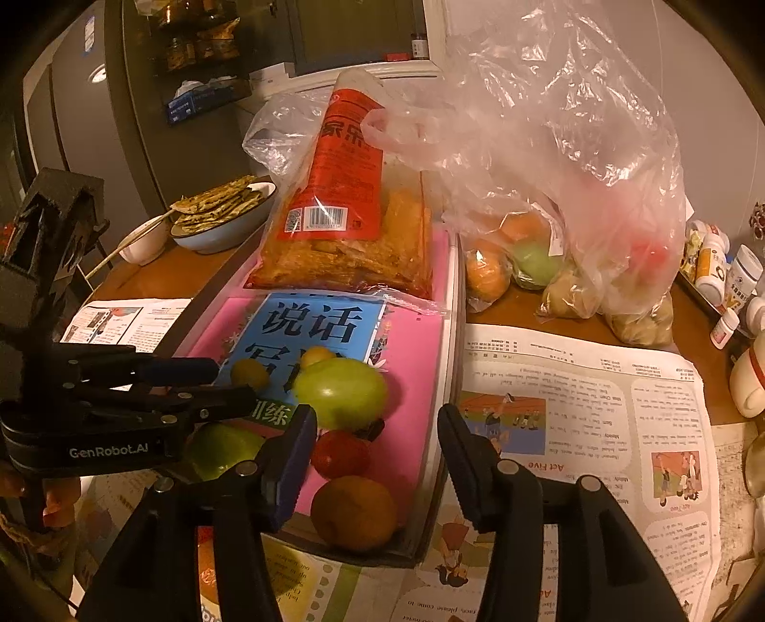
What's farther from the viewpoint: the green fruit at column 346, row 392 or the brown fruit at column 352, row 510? The more distant is the green fruit.
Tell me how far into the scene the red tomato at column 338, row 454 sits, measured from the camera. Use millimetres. Its depth is about 134 millimetres.
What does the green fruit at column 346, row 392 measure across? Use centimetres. Just about 5.2 centimetres.
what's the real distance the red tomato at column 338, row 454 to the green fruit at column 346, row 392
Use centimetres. I get 3.2 centimetres.
